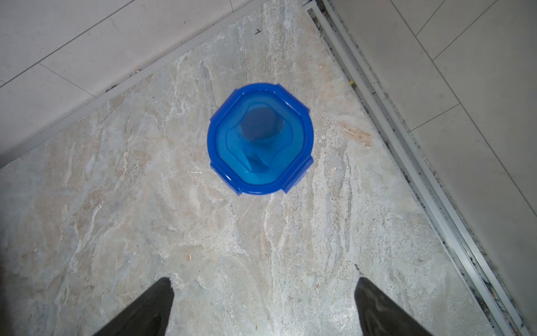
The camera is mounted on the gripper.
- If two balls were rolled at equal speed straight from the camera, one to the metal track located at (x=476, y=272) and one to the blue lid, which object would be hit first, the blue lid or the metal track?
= the blue lid
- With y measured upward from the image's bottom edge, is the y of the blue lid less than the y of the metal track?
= no
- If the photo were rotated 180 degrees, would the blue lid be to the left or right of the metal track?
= right
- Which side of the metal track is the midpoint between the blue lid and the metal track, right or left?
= left
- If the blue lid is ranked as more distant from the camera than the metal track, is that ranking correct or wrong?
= wrong
